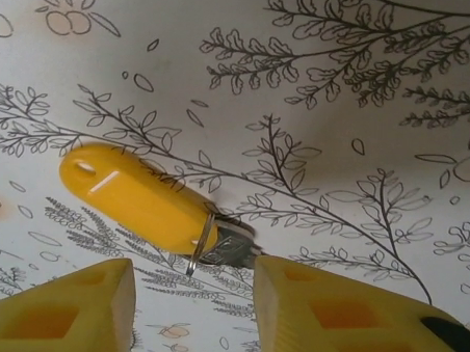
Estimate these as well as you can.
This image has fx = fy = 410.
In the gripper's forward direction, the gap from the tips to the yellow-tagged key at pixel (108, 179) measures 1.8 cm.
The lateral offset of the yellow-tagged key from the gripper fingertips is 2.2 cm to the left.
